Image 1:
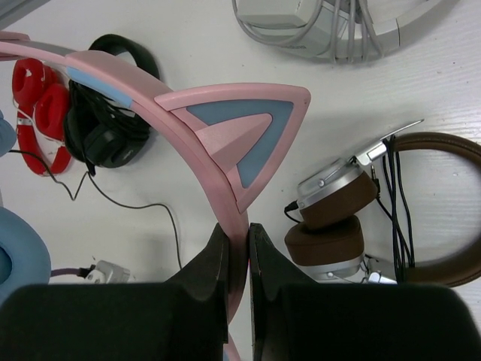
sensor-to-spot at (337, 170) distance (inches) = 10
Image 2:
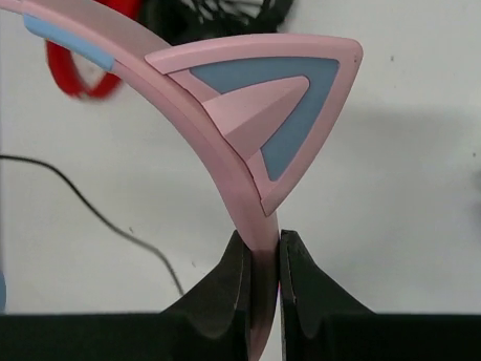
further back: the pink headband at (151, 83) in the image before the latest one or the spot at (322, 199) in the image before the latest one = spot at (322, 199) in the image before the latest one
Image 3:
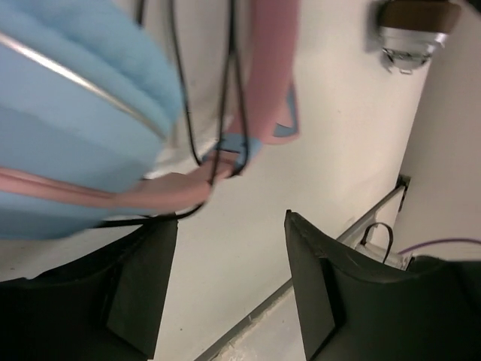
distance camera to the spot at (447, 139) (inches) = 27
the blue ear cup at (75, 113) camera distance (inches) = 2
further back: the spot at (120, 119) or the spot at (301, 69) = spot at (301, 69)
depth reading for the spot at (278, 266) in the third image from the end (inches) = 3
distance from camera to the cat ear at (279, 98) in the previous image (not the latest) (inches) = 4
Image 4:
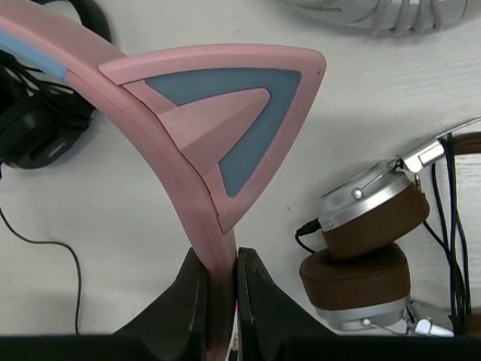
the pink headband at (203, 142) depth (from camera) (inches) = 4
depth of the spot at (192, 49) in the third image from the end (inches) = 4
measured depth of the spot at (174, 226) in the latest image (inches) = 16
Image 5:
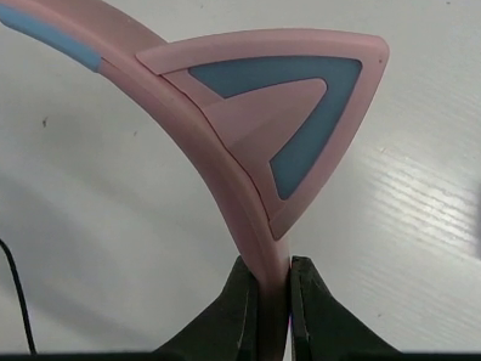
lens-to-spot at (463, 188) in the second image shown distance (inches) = 12
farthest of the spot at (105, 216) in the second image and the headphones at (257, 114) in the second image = spot at (105, 216) in the second image
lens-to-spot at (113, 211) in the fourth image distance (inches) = 17
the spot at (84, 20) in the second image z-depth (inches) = 4
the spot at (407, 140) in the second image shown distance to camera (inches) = 13
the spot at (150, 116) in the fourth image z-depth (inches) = 4
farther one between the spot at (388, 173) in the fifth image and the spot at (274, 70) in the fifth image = spot at (388, 173) in the fifth image
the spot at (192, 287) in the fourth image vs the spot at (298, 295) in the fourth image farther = spot at (298, 295) in the fourth image
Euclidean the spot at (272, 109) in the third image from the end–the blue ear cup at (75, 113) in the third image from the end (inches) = 5
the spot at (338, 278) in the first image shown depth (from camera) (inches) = 11
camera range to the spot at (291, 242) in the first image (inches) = 11
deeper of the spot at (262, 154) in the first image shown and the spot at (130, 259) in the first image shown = spot at (130, 259) in the first image shown
